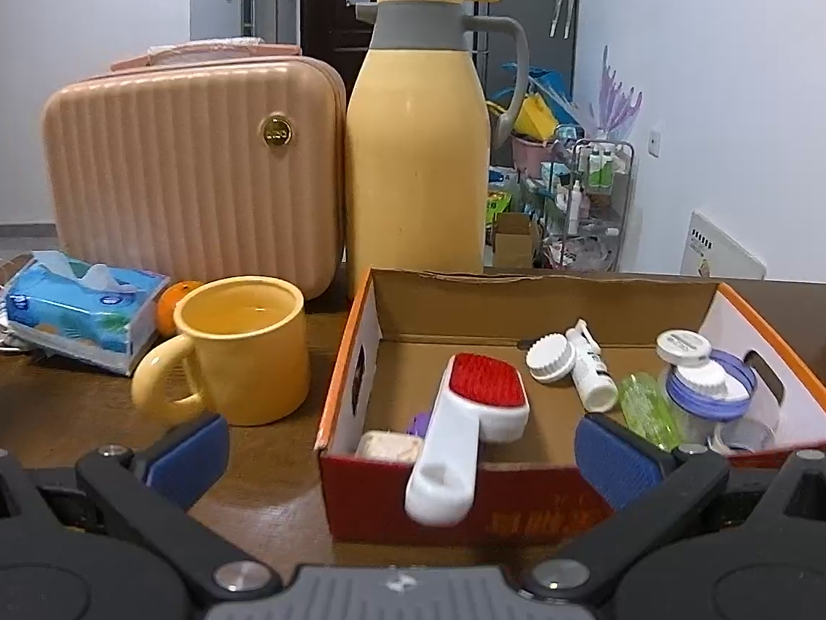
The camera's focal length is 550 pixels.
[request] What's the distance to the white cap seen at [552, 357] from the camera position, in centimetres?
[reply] Roughly 41.4 cm
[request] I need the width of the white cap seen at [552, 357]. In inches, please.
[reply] Roughly 1.5 in
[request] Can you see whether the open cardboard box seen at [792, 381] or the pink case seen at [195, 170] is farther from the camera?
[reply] The pink case
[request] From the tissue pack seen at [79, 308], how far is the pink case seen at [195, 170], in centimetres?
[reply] Roughly 16.3 cm
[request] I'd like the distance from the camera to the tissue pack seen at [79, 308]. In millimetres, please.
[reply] Roughly 394 mm
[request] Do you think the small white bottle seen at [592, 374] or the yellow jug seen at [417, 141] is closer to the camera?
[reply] The small white bottle
